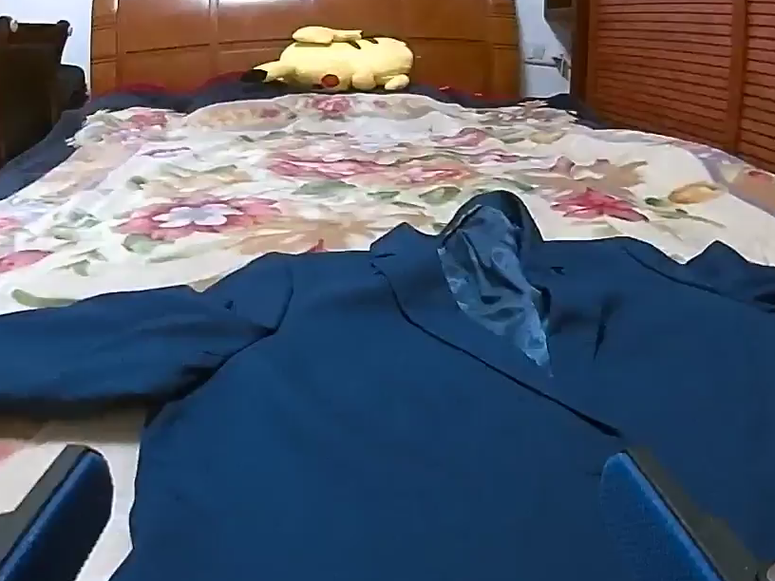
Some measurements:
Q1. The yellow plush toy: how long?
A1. approx. 0.40 meters

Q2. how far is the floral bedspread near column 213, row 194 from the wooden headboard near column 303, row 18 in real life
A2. approx. 1.19 meters

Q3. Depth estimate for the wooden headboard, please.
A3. approx. 1.76 meters

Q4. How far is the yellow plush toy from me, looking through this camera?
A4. approx. 1.61 meters

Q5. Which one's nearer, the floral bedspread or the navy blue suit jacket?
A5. the navy blue suit jacket

